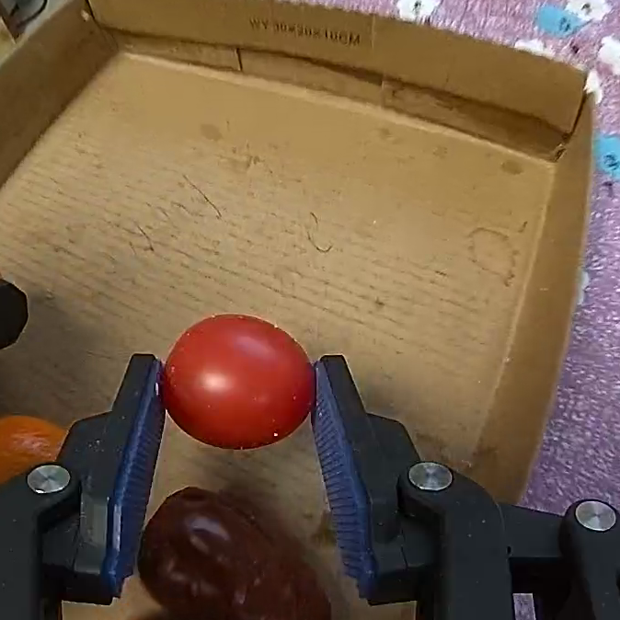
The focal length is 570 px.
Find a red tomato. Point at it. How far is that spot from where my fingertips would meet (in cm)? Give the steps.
Where the fingertips would meet: pixel (238, 382), depth ≈ 12.9 cm
Red tomato: pixel (238, 381), depth ≈ 10.6 cm
Forward = object depth - fingertip depth = 10.6 - 12.9 = -2.3 cm
Right of the fingertips ≈ 0.0 cm
Down from the fingertips ≈ -0.7 cm
Distance = √(forward² + right² + down²) = √((-2.3)² + 0.0² + (-0.7)²) = 2.4 cm
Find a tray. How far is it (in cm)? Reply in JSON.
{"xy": [579, 181], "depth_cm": 13.6}
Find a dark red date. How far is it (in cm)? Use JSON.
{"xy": [234, 572], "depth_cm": 10.1}
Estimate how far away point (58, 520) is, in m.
0.071
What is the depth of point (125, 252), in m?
0.184
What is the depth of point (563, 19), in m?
0.194
